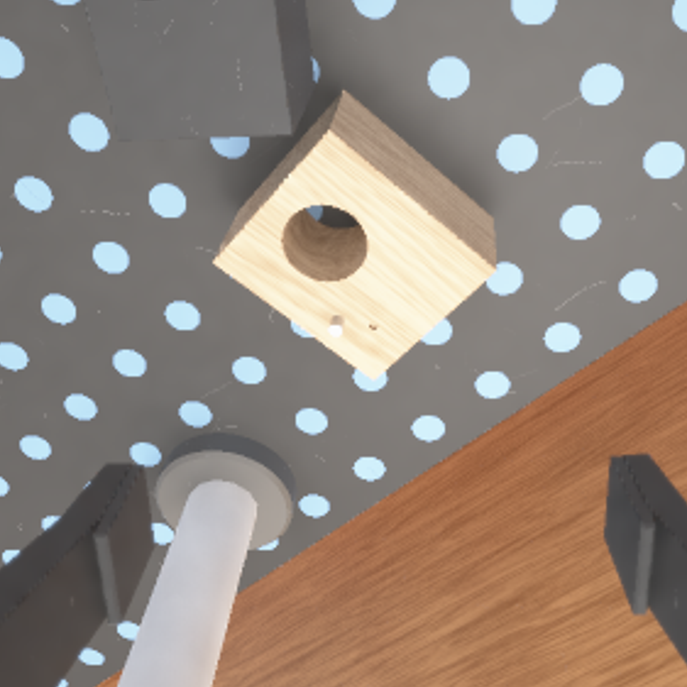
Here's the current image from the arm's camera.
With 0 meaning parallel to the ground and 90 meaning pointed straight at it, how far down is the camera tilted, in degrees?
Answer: 55 degrees
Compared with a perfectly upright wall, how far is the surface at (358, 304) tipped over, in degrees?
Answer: 90 degrees
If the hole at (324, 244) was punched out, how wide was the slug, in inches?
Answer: 1.6 inches
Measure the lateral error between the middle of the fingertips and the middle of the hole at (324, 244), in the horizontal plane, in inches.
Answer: 3.5 inches
